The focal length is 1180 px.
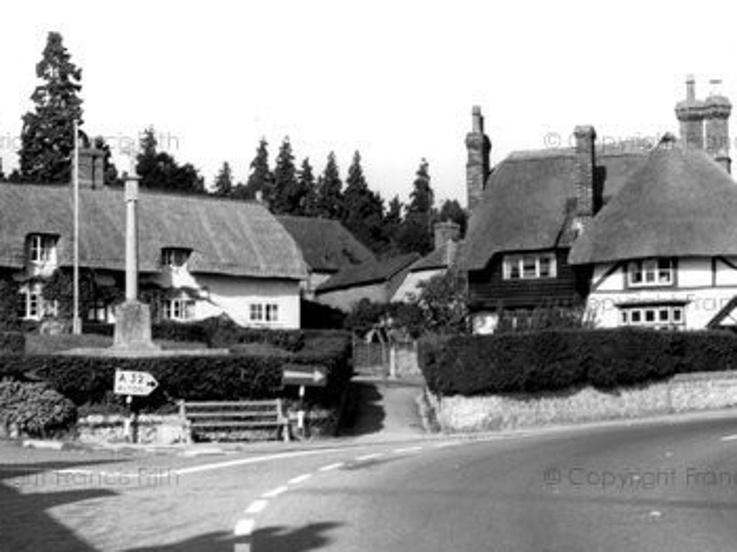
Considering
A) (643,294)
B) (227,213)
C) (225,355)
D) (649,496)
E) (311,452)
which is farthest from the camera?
(227,213)

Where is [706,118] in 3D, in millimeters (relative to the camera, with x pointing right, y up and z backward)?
(15865, 7389, -55038)

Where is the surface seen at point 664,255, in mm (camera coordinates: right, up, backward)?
(11542, 819, -45641)

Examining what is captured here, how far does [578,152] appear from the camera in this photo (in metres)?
51.2

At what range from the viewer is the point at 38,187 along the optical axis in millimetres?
52503

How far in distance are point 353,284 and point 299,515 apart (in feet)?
219

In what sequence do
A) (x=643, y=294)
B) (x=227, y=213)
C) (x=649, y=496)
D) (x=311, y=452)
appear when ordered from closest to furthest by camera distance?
(x=649, y=496) → (x=311, y=452) → (x=643, y=294) → (x=227, y=213)

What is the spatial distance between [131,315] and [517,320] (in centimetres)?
2090

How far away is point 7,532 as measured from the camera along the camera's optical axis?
11.5 metres

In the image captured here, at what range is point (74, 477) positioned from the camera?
16.9 metres

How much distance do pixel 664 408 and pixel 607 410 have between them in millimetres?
2050

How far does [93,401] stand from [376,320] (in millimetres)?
35912

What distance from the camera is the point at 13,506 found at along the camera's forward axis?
13.4m

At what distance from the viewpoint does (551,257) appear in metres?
50.5

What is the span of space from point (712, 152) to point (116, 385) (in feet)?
128

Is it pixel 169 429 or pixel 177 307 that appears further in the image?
pixel 177 307

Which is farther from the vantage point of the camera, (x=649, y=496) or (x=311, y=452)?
(x=311, y=452)

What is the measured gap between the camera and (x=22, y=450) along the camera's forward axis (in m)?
22.3

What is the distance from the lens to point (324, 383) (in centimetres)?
2703

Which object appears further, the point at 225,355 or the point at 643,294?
the point at 643,294

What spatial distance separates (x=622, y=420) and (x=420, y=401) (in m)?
7.65

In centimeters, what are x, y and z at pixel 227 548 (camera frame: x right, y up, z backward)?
(-120, -233, -1002)

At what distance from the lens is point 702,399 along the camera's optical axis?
34725 millimetres
